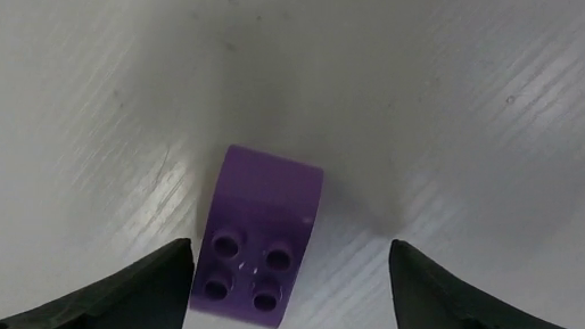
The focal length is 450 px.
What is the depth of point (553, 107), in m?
0.139
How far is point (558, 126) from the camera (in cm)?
14.2
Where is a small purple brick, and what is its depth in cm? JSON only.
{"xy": [265, 200], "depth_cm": 13.3}
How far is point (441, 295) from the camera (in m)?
0.097
